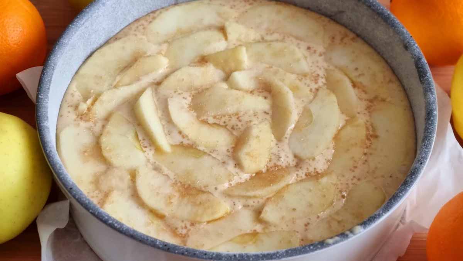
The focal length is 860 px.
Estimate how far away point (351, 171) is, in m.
0.505
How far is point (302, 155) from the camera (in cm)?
50.8
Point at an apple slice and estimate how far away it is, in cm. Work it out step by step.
Location: (391, 144)
Edges: (391, 194), (392, 104)
Size in pixels = √((392 - 391)² + (194 - 104)²) = 90 px
Actual size ≈ 5.4 cm
Distance from the camera = focal length · actual size / size in pixels = 860 · 5.4 / 90 = 51.6 cm
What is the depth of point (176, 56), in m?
0.557
